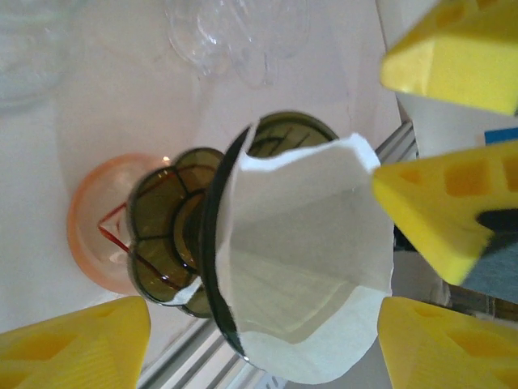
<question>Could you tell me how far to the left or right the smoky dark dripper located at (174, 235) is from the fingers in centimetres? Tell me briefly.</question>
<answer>It's 4.8 centimetres to the left.</answer>
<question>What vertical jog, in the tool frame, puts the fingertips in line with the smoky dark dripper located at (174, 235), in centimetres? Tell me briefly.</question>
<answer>Go 2.3 centimetres down.</answer>
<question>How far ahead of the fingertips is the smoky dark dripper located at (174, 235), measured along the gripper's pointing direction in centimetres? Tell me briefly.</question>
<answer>Roughly 7.6 centimetres ahead of the tips.</answer>
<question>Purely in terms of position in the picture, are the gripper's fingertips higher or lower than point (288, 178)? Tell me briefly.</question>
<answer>In the picture, the gripper's fingertips appear lower than point (288, 178).</answer>
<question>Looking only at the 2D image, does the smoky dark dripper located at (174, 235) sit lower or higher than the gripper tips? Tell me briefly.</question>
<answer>The smoky dark dripper located at (174, 235) is higher in the 2D image.</answer>
